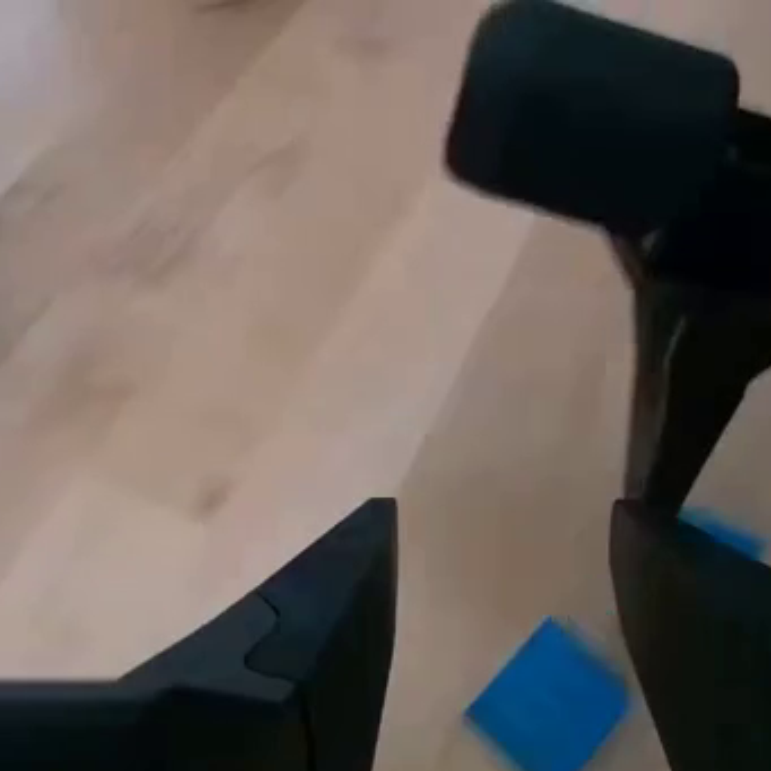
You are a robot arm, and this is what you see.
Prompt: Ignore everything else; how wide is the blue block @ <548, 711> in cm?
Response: Roughly 3 centimeters

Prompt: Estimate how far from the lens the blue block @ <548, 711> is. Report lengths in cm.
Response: Roughly 19 centimeters

